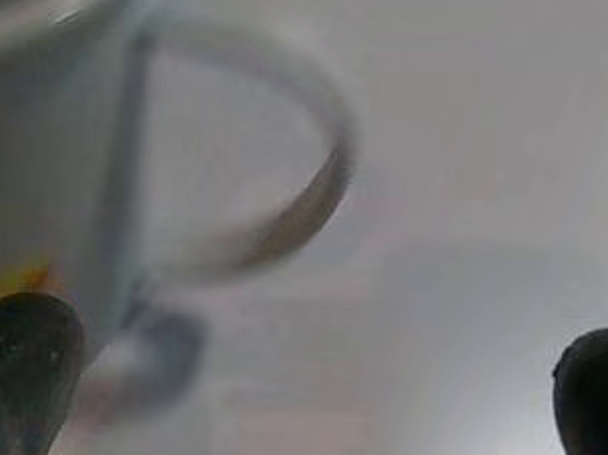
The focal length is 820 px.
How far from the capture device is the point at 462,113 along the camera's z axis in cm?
20.7

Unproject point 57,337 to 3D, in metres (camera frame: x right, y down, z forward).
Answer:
(-0.029, 0.013, 0.094)

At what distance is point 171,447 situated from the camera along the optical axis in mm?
140

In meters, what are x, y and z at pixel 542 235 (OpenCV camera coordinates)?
(0.053, 0.002, 0.184)

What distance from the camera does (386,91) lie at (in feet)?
0.683

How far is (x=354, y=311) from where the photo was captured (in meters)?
0.163

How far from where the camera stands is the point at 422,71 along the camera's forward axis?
215 millimetres

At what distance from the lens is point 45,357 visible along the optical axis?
89 millimetres

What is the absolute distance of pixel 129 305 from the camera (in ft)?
0.517

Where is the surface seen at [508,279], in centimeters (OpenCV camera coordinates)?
(4.3, 1.1, 17.5)

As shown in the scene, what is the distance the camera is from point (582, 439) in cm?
9.8

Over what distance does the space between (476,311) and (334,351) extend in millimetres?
32

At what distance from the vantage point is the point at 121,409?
0.144 meters
